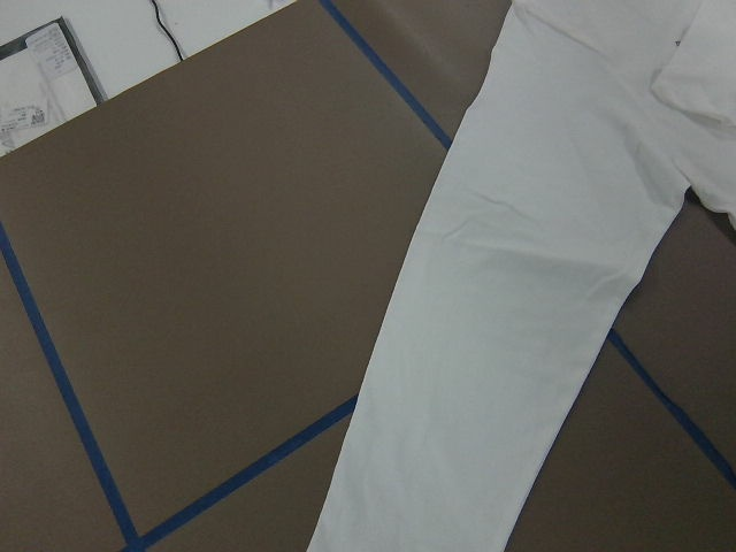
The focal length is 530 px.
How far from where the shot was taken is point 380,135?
51.7cm

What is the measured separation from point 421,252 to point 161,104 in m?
0.309

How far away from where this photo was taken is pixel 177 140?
1.729 feet

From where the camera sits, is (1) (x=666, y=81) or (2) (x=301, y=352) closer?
(2) (x=301, y=352)

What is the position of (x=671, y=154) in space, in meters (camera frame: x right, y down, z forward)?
(0.277, -0.114, 0.489)

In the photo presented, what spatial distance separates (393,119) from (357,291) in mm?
181

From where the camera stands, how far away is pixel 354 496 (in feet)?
1.333

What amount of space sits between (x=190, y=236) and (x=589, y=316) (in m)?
0.356

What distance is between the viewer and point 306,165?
0.510 meters

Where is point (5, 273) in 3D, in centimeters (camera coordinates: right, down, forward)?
(-33.2, -0.6, 48.7)

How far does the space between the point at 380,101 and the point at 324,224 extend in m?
0.143

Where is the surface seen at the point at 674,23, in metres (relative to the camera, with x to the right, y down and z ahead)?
(0.311, -0.260, 0.541)

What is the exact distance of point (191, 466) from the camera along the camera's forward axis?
421 millimetres

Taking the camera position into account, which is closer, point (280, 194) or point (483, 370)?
point (483, 370)

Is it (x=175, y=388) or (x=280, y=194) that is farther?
(x=280, y=194)

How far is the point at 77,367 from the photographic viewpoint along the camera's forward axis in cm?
45.3

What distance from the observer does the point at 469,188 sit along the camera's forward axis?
490mm

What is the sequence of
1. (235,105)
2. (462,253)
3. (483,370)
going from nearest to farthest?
(483,370) → (462,253) → (235,105)

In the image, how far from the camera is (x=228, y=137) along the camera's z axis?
1.726 ft

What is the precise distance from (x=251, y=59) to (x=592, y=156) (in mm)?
355

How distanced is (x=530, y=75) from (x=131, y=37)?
524 millimetres

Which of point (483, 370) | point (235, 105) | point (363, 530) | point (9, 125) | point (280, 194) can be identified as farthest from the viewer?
point (9, 125)

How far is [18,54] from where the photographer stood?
0.710m
